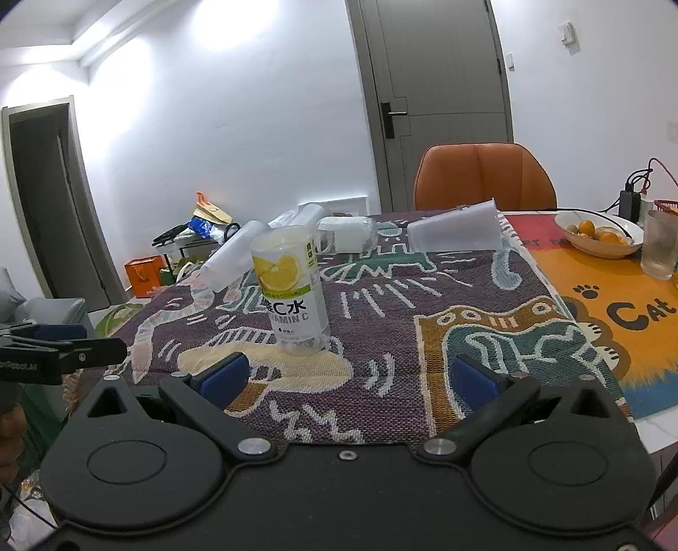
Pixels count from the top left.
The difference in camera distance, the point at 212,167 minus the point at 402,26, is 57.2 centimetres.
The point at 192,424 has a depth from the camera of 6.4 centimetres.
From the lens, the point at 580,256 is about 43.8 centimetres away.
The distance between the lens and the point at 224,225 is 199.6 centimetres.
Measured in 3D, the distance from the point at 387,263 to the point at 402,26 is 175.6 centimetres.
The point at 387,263 is at a depth of 48.4 centimetres.
The z-distance from the camera to the point at 401,267 is 47.2 centimetres.
The segment joining the point at 212,167 and the point at 192,424 has a length of 226.7 centimetres.
